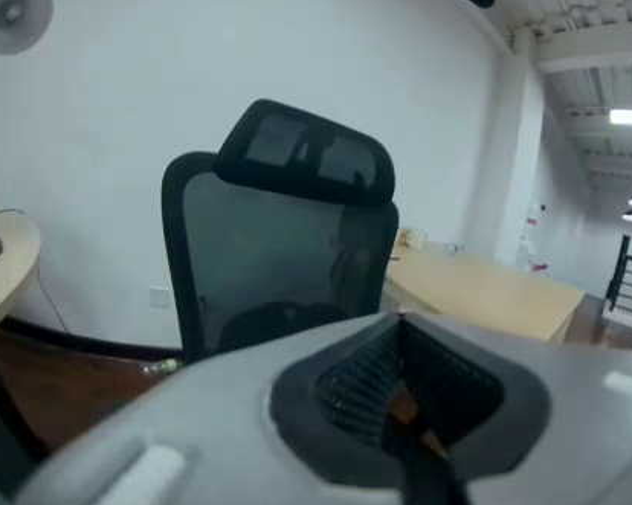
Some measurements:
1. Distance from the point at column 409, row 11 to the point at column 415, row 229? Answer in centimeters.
131.7
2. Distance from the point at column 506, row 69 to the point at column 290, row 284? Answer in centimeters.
235.3
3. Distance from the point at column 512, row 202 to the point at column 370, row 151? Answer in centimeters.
161.8
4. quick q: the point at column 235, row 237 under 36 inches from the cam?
Yep.
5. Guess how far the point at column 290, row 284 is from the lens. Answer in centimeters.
44.9
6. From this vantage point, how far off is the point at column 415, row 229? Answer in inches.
49.1
